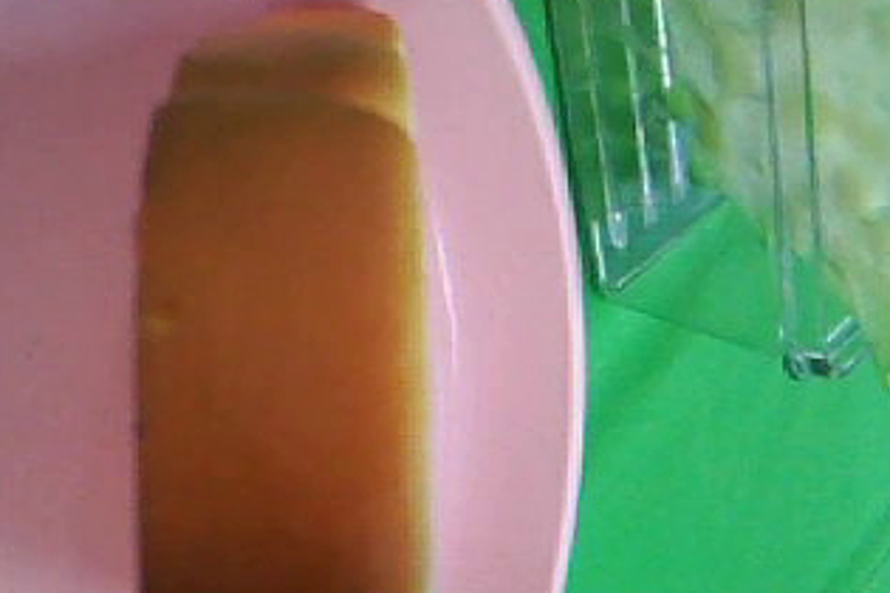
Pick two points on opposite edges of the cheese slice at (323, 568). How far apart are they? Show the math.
Actual size ≈ 1.7 cm
Opposite edges: (143, 572), (428, 567)
Size in pixels = sqrt((428 - 143)^2 + (572 - 567)^2) = 285 px
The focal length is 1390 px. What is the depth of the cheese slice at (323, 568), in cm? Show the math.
Depth = focal length * actual size / size in pixels = 1390 * 1.7 / 285 = 8.3 cm
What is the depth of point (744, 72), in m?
0.229
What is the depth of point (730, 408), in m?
0.329
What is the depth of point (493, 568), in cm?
23.6
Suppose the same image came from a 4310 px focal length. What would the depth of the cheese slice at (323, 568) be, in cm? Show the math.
Depth = focal length * actual size / size in pixels = 4310 * 1.7 / 285 = 25.7 cm
